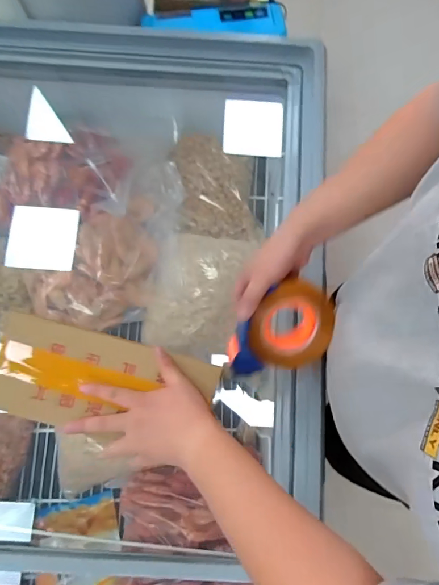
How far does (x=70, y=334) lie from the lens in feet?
1.737

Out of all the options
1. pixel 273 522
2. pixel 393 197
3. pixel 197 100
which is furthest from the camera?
pixel 197 100

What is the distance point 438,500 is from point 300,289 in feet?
1.040

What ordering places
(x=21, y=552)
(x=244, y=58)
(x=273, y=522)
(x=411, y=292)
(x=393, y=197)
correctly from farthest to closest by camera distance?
(x=244, y=58)
(x=21, y=552)
(x=393, y=197)
(x=273, y=522)
(x=411, y=292)

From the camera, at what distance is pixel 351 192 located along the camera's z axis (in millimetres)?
469

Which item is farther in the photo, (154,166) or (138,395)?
(154,166)

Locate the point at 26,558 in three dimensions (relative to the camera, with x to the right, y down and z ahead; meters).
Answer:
(-0.303, 0.420, 0.619)

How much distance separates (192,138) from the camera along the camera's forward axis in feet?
3.080

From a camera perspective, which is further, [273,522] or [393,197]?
[393,197]

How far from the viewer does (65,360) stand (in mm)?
527

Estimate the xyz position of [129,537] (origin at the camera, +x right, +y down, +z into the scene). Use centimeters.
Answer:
(-17.0, 46.8, 73.9)

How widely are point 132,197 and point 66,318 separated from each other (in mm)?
298

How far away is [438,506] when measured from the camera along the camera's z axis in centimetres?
23.9

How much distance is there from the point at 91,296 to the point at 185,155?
0.389 m

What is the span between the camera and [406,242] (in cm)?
32.4

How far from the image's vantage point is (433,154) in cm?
43.7

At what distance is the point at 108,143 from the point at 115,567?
81.8 cm

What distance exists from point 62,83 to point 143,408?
0.762 meters

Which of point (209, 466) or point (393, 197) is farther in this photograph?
point (393, 197)

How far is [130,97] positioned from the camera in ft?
2.952

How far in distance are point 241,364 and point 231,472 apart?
0.180m

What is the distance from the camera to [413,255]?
1.009ft

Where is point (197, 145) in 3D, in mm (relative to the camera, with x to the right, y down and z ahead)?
(-49, -343, 935)
